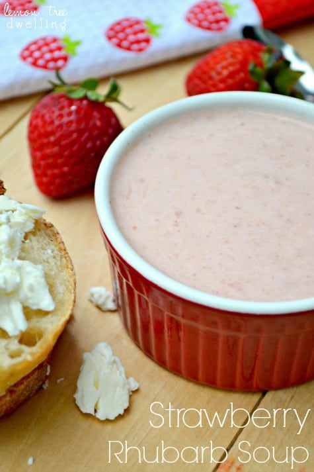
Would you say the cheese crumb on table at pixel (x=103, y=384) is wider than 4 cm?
No
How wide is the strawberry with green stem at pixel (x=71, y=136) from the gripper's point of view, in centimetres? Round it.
3 cm
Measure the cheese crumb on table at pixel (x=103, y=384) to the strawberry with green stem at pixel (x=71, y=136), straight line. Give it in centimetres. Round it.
10 cm
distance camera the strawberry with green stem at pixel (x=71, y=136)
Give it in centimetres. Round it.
38 cm
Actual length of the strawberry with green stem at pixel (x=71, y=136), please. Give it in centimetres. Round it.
5 cm
